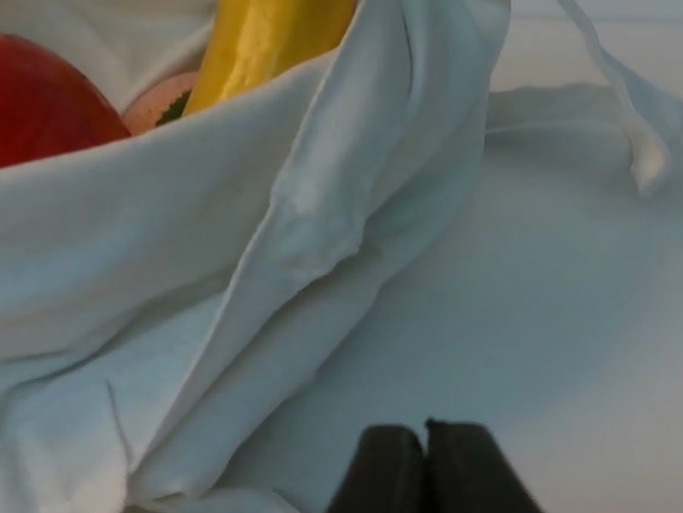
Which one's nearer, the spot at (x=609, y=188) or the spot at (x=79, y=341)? The spot at (x=79, y=341).
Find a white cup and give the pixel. Not in the image.
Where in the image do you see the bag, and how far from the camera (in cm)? (x=105, y=286), 25.7cm
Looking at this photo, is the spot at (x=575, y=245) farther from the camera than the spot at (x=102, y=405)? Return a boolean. True
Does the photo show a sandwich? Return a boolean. False
